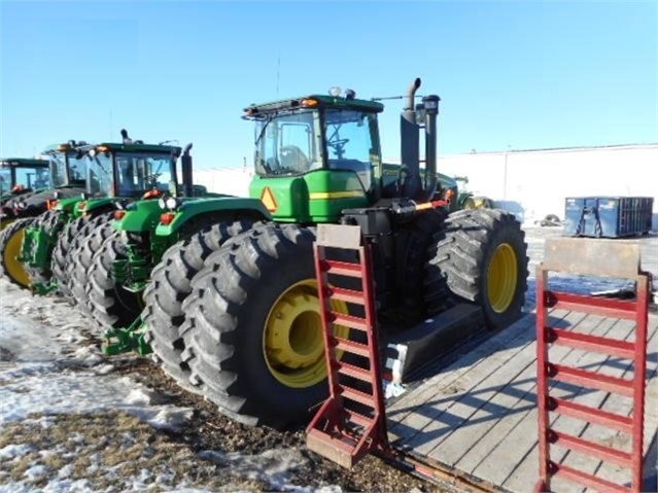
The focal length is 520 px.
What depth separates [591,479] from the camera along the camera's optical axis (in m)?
2.50

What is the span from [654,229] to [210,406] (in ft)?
68.9

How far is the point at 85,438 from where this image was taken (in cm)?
329

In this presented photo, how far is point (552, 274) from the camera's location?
29.5ft

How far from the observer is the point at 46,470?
2.92 metres

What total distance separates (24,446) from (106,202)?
18.0ft

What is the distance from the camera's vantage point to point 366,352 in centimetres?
315

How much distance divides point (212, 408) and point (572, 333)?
2703 mm

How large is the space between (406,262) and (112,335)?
3.08 m

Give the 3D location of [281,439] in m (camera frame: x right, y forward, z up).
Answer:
(-0.32, 3.49, -1.31)

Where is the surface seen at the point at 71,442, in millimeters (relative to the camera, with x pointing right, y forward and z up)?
(-1615, 3242, -1227)

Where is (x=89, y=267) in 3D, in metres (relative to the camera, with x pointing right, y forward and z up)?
(-2.79, 6.01, -0.24)

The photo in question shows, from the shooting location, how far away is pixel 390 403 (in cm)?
375

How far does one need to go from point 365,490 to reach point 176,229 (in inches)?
109

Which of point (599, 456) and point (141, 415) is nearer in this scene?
point (599, 456)

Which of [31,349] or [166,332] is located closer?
[166,332]

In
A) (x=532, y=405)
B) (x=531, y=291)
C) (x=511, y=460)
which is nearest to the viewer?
(x=511, y=460)

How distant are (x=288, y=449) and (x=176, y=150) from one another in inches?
283

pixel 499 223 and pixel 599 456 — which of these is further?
pixel 499 223

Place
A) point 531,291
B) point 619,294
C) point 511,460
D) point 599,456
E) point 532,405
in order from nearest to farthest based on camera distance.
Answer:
point 599,456 < point 511,460 < point 532,405 < point 619,294 < point 531,291

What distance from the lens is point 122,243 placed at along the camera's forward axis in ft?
18.4

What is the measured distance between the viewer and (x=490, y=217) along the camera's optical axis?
18.3ft

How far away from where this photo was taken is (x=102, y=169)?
358 inches
